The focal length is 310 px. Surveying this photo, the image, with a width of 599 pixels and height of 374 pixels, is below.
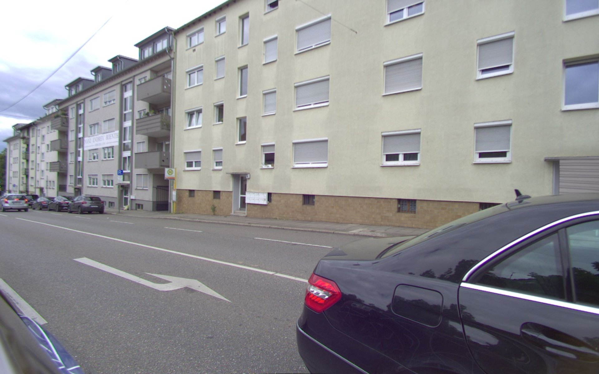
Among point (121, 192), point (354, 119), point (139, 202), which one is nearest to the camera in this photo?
point (354, 119)

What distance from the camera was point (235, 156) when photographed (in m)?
19.1

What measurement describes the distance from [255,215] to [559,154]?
13.6 metres

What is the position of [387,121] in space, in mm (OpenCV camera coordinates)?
(3877, -2605, 13000)

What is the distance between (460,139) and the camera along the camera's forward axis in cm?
1126

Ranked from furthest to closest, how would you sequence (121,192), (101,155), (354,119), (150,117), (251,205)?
(101,155)
(121,192)
(150,117)
(251,205)
(354,119)

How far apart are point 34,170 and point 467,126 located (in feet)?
205

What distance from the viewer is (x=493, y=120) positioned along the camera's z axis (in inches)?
419

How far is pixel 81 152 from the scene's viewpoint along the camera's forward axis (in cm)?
3779

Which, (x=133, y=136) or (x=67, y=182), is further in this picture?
(x=67, y=182)

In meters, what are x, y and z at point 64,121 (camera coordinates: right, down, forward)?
(-29.22, -7.95, 39.44)

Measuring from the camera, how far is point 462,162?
36.7 feet

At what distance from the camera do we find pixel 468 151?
11.1m

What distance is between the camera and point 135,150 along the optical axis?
27.8 metres

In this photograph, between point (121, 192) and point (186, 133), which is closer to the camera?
point (186, 133)

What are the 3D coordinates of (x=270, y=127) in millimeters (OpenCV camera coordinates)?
(-1381, -3190, 17273)

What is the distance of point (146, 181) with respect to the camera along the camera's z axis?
26602 mm

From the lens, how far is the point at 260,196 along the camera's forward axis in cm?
1751

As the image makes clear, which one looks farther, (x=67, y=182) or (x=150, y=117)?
(x=67, y=182)

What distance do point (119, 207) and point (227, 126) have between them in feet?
56.3

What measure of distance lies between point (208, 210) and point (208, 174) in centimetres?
231

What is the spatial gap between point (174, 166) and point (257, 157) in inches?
352

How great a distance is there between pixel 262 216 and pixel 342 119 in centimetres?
694
